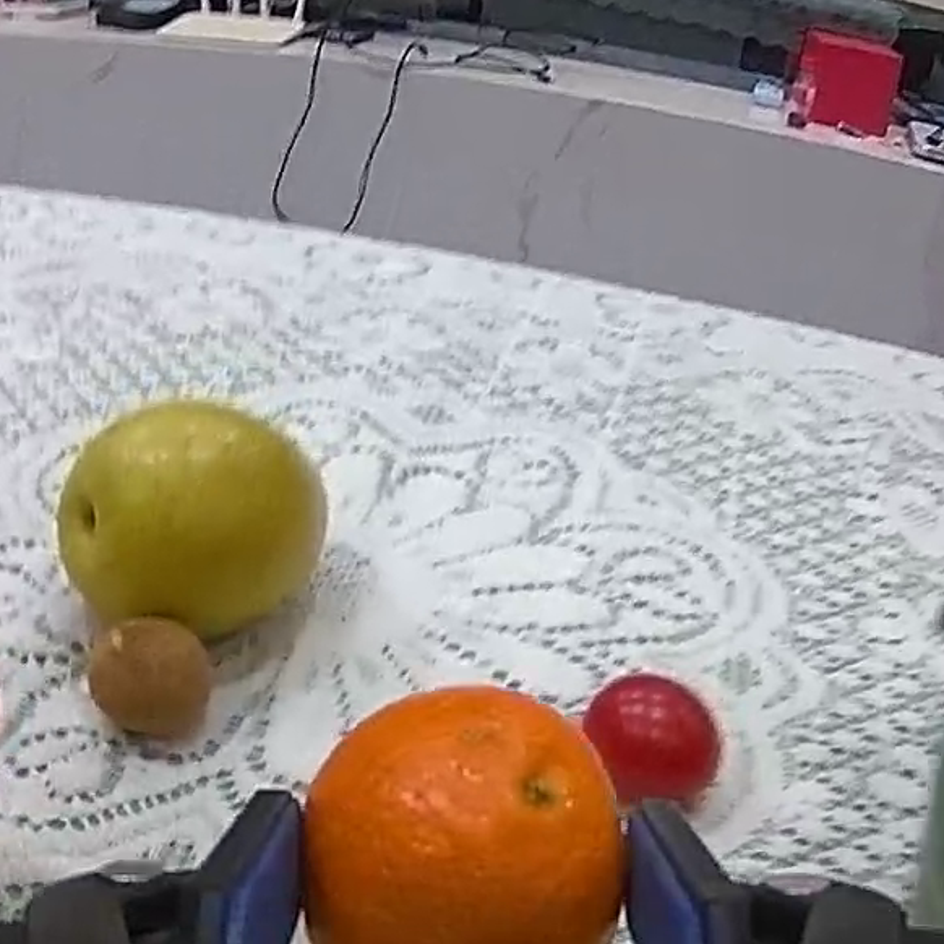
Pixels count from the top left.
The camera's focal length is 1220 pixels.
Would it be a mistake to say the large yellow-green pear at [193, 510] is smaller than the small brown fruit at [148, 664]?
Yes.
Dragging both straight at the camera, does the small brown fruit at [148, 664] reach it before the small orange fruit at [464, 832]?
No.
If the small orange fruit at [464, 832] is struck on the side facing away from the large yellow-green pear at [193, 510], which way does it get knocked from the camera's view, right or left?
Left.
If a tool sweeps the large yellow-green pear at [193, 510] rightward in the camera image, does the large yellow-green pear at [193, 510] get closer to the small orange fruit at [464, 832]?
Yes.
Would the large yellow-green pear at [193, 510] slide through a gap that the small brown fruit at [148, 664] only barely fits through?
No.
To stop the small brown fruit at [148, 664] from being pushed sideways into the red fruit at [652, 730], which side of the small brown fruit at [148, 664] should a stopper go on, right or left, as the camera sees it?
Right.
